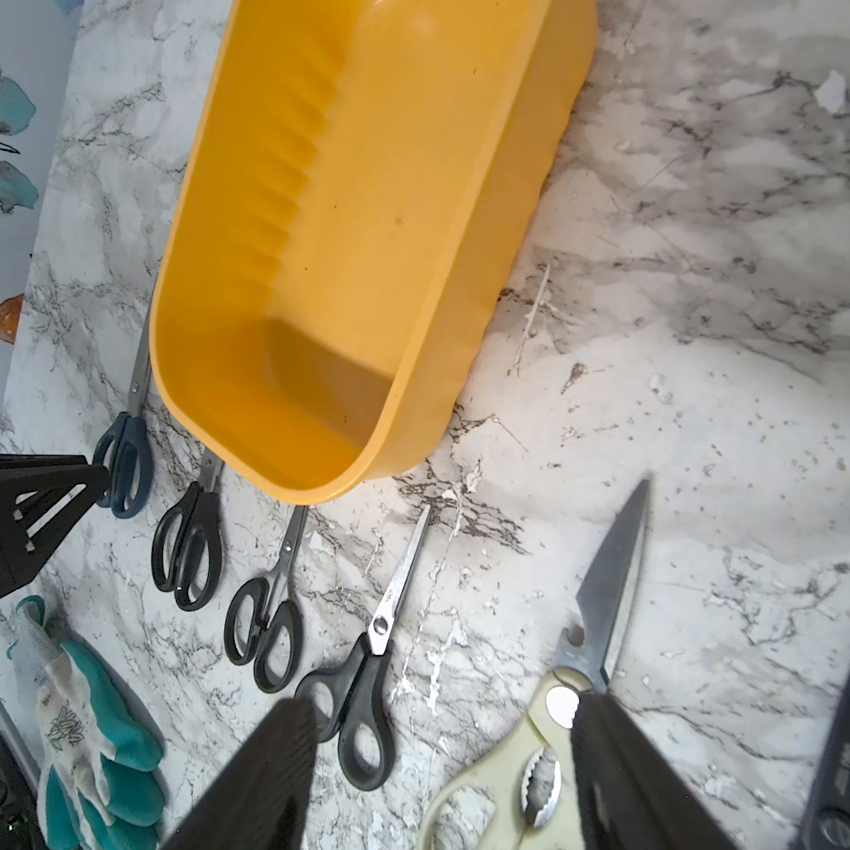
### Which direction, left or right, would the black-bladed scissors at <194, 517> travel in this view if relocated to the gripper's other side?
right

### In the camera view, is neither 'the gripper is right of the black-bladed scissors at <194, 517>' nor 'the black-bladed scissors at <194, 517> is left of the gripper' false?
yes

